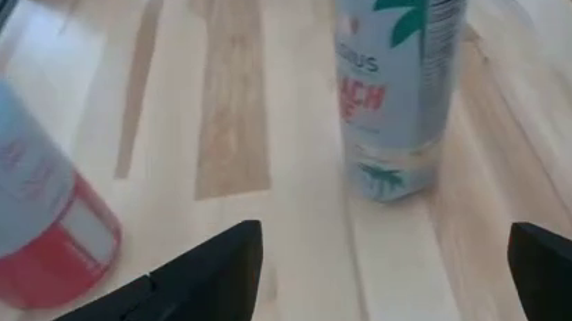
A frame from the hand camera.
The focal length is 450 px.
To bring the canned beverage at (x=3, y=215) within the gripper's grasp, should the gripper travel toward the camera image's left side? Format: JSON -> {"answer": "yes"}
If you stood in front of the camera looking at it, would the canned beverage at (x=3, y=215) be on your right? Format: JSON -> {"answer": "yes"}
